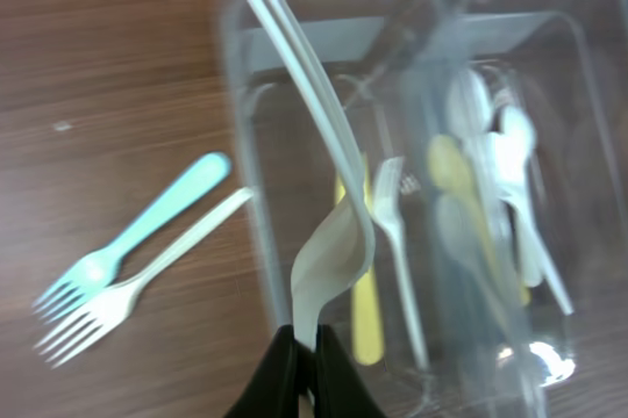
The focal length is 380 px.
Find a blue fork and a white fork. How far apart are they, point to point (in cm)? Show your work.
Blue fork: at (88, 276), depth ≈ 26.3 cm
White fork: at (104, 312), depth ≈ 26.4 cm
Difference in the image plane ≈ 2.7 cm
Depth difference = 26.4 - 26.3 = 0.1 cm
Total distance = √(difference in the image plane² + depth difference²) = √(2.7² + 0.1²) = 2.7 cm
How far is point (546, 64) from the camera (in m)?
0.344
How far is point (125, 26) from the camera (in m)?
0.286
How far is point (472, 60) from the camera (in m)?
0.329
